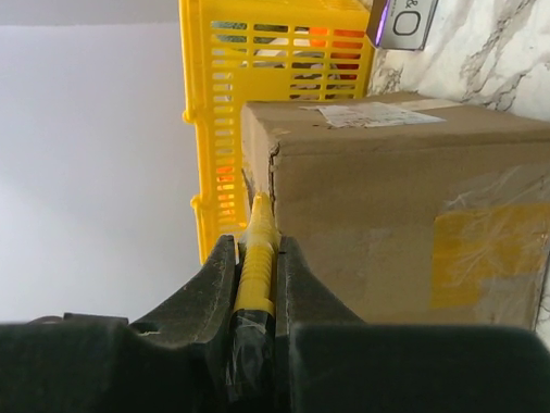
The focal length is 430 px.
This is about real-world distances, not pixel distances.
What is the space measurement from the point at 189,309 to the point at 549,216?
0.25 m

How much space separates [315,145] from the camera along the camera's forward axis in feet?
0.72

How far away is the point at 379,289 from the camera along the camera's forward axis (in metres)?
0.26

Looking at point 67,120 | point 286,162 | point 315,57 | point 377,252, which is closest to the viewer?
point 286,162

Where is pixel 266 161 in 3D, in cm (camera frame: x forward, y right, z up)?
(23.6, -0.5, 2.5)

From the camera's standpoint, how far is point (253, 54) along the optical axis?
511 mm

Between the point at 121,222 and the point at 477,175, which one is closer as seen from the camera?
the point at 477,175

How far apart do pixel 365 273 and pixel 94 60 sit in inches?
35.61

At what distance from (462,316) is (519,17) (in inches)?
8.11

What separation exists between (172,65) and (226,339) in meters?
0.96

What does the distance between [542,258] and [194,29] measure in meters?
0.40

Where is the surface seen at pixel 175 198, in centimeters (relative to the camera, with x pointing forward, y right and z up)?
(96.1, -22.3, 1.9)

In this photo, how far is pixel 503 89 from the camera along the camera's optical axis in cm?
30.4

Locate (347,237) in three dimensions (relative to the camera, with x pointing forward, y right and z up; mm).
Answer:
(240, 40, -17)

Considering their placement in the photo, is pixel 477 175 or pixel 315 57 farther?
pixel 315 57

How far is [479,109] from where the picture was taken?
0.32 m

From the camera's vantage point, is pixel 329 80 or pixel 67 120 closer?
pixel 329 80

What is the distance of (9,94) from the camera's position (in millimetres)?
914

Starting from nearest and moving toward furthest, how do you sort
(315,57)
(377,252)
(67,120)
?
(377,252), (315,57), (67,120)

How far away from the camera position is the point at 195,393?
6.2 cm

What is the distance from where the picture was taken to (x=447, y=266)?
0.26 m

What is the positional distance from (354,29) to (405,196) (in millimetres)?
355

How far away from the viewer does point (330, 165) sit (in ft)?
0.73
